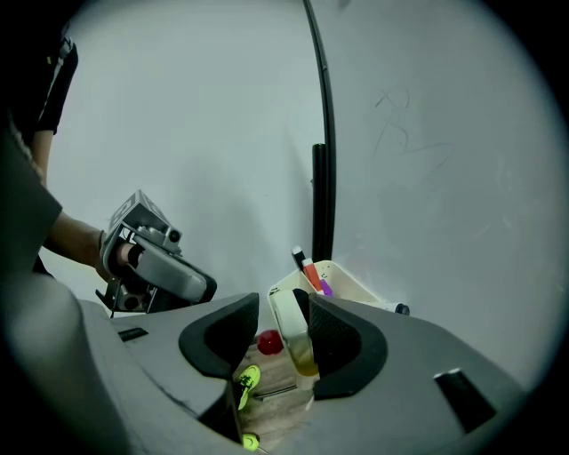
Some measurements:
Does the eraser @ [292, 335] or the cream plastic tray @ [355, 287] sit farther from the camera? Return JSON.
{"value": "cream plastic tray"}
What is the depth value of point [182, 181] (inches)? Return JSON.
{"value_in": 18.6}
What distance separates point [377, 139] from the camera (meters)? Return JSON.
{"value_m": 0.093}
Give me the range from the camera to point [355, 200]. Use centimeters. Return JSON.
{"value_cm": 13.5}
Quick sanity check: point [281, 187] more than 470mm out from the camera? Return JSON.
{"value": true}
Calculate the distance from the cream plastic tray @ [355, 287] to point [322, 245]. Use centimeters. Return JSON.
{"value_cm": 7.5}
